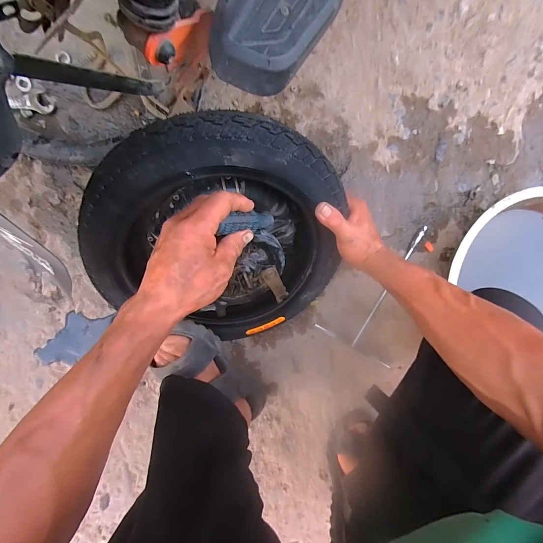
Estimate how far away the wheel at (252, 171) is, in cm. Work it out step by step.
Edges: (79, 213), (347, 213)
True size: about 36.9 cm
Size in the image = 347 - 79 = 268 px
Focal length: about 290 px
Distance from the camera = focal length * true size / size in the image = 290 * 36.9 / 268 = 39.9 cm
